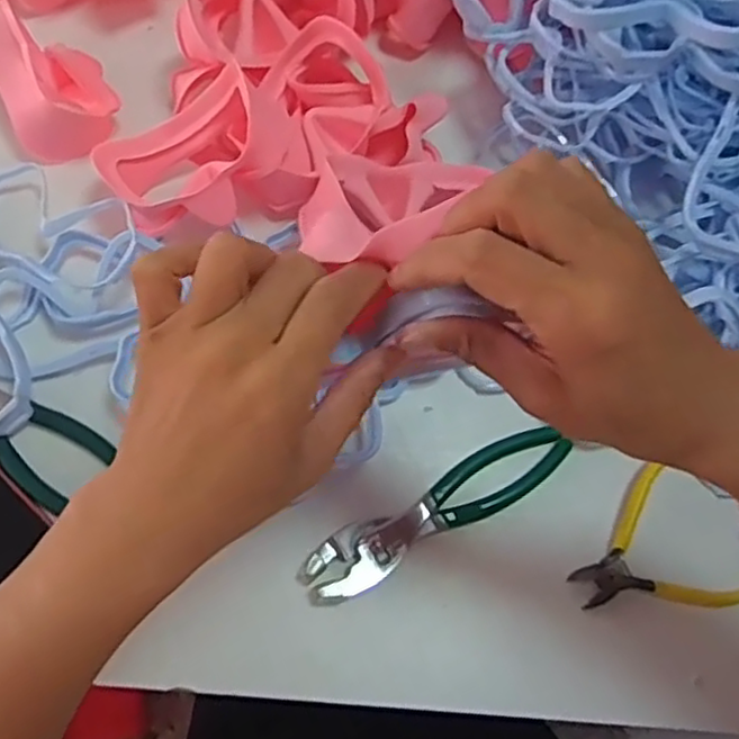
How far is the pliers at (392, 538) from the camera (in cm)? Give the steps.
Edge pixels: (306, 589), (561, 435)
Physical size across the view ≈ 19.6 cm
Size in the image = √((561 - 306)² + (589 - 435)²) = 298 px
Focal length ≈ 730 px
Depth = focal length · physical size / size in the image = 730 · 19.6 / 298 = 48.0 cm
